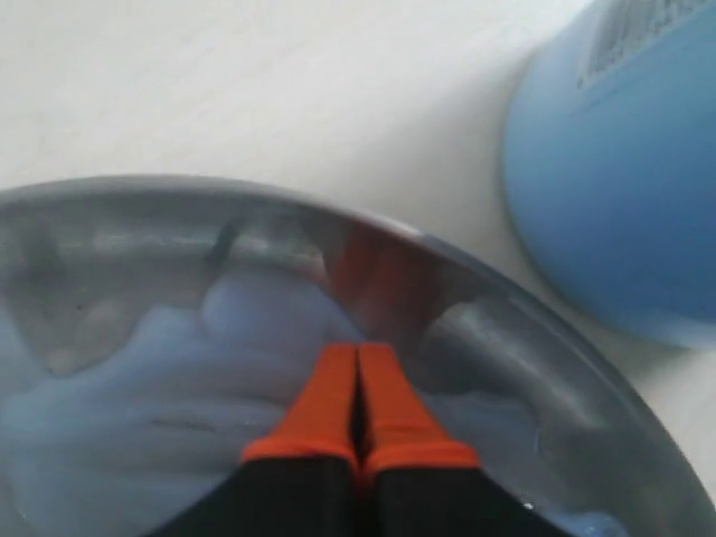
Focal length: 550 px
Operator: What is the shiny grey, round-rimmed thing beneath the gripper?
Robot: A metal dish
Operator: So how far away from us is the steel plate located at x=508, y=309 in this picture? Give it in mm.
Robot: In camera coordinates, the steel plate located at x=508, y=309 has a depth of 128 millimetres.
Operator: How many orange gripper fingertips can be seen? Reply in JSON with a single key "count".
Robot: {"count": 2}
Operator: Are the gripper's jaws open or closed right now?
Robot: The gripper is closed, or very nearly so.
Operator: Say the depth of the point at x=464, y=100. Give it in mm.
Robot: The distance between the camera and the point at x=464, y=100 comes out to 135 millimetres.
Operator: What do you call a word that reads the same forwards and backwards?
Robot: A palindrome
